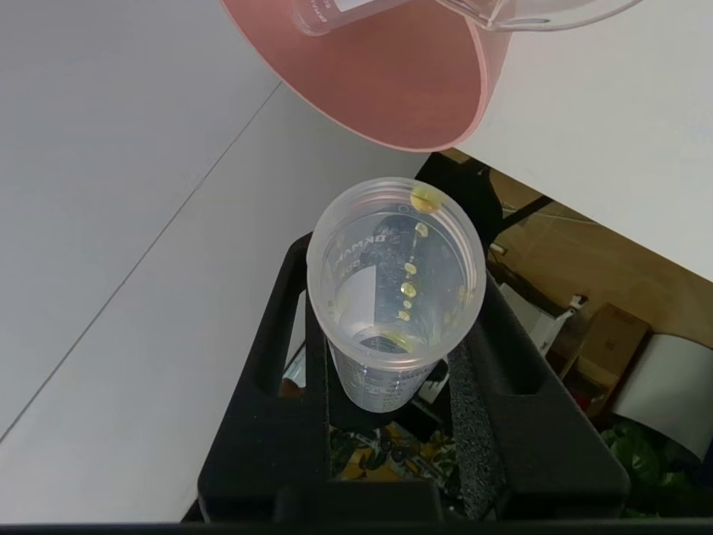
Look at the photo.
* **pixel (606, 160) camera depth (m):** 0.30
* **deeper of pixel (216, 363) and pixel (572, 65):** pixel (216, 363)
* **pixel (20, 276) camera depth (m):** 0.30
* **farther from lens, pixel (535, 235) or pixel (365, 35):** pixel (535, 235)
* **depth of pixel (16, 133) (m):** 0.25
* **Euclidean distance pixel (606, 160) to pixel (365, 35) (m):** 0.16
